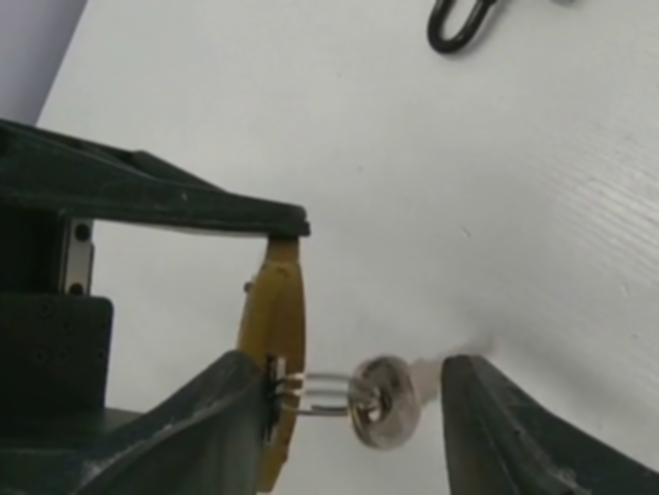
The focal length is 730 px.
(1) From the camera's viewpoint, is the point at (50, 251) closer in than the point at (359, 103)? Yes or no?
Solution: Yes.
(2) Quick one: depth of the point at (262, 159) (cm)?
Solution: Approximately 51.8 cm.
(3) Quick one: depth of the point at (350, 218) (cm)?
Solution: Approximately 45.4 cm.
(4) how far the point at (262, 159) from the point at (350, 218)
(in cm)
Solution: Approximately 9.9 cm.
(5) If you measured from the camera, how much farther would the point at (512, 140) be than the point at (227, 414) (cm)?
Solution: Approximately 28.3 cm.
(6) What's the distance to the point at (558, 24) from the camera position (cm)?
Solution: Approximately 38.3 cm.
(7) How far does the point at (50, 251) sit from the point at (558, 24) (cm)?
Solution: Approximately 28.3 cm.
